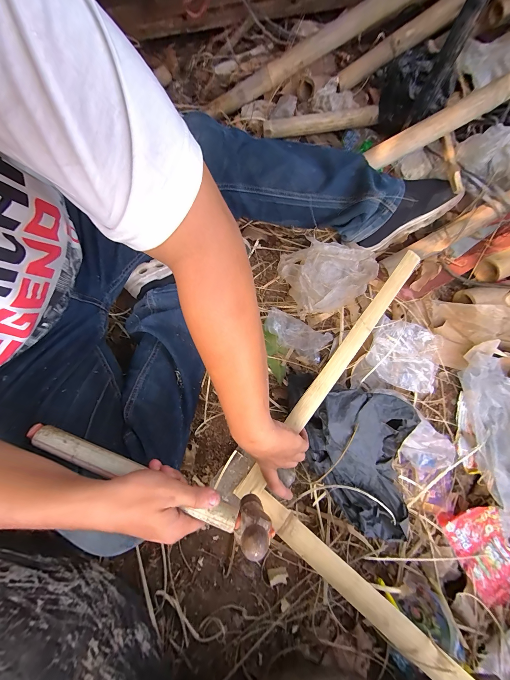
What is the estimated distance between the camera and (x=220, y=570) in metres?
0.39

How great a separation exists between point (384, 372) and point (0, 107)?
54.1 centimetres

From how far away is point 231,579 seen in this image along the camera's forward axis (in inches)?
15.40

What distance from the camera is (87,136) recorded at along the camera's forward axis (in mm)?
135

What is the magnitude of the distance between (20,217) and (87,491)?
25.4 cm

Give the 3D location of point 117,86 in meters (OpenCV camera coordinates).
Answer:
(-0.072, -0.133, 0.130)

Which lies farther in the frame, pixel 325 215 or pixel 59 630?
pixel 325 215

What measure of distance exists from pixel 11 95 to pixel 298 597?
62.3cm

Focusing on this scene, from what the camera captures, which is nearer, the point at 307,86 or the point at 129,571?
the point at 129,571

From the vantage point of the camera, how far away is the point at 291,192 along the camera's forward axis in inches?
19.49

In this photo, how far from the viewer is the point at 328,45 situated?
63.2 cm

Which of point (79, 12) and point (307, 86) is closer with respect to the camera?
point (79, 12)

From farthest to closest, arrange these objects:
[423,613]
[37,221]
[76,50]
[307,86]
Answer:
1. [307,86]
2. [423,613]
3. [37,221]
4. [76,50]

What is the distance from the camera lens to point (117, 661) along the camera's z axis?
0.27 m

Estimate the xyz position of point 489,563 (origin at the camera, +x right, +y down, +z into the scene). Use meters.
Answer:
(0.415, 0.396, 0.437)

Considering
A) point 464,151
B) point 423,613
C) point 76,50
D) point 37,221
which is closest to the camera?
point 76,50

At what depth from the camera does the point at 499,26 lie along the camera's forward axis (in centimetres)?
71.3

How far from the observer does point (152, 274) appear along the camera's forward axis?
1.588ft

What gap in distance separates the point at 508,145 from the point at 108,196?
0.81 m

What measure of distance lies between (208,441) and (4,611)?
283 millimetres

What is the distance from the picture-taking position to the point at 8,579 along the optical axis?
0.28 m

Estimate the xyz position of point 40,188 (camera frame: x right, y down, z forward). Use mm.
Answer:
(-206, -146, 237)

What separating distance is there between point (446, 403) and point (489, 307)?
0.22 metres
